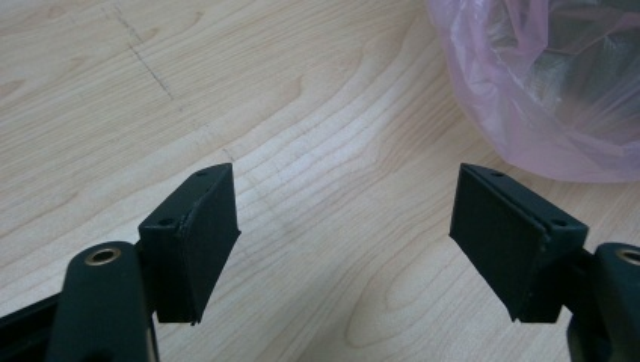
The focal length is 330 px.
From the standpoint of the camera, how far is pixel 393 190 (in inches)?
6.48

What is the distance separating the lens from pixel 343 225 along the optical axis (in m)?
0.154

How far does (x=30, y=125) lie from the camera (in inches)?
6.88

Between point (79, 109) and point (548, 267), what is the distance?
22.4 cm

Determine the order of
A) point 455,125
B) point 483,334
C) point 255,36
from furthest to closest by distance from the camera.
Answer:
point 255,36, point 455,125, point 483,334

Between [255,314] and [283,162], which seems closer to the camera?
[255,314]

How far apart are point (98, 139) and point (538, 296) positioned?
0.654 feet

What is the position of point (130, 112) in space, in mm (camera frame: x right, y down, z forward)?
(-106, -39, 183)

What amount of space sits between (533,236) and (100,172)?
0.595 ft

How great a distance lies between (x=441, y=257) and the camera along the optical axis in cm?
14.8

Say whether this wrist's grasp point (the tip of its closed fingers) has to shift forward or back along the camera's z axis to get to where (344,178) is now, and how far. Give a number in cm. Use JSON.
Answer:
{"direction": "forward", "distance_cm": 5.5}

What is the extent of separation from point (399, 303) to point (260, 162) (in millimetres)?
94

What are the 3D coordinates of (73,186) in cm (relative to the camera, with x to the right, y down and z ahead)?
(-12.0, 0.2, 15.8)

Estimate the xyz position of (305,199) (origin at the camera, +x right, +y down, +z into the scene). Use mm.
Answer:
(-7, 9, 160)

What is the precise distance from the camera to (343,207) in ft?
0.521

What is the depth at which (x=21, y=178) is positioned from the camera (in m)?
0.158

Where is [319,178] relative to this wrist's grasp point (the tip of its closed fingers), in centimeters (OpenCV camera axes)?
(-1.0, -0.3, 5.5)

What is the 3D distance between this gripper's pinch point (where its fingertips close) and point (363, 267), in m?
0.050

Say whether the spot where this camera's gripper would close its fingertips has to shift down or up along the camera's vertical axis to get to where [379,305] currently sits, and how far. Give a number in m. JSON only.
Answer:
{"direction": "down", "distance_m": 0.050}

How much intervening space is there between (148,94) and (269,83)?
70 millimetres

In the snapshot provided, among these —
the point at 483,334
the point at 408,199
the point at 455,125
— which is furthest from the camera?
the point at 455,125

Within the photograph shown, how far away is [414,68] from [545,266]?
0.557 feet

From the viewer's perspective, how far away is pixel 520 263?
0.074 meters

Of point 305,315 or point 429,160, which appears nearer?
point 305,315

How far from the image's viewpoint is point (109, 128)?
0.176 meters

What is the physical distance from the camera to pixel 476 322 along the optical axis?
135 mm

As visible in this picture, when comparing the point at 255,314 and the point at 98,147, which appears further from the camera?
the point at 98,147
